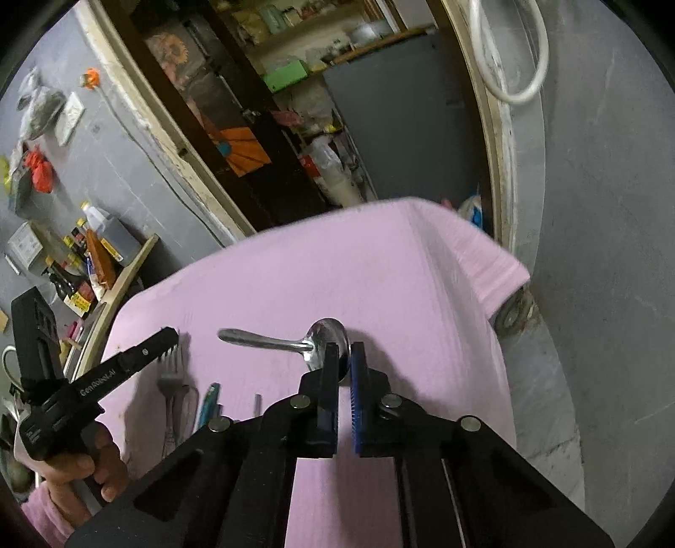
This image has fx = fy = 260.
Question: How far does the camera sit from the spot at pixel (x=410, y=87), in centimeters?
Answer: 63.4cm.

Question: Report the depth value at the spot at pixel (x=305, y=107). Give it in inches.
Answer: 57.1in.

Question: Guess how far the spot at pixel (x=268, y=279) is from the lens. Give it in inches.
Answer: 7.4in.

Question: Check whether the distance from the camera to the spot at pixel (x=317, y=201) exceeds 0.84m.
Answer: Yes.

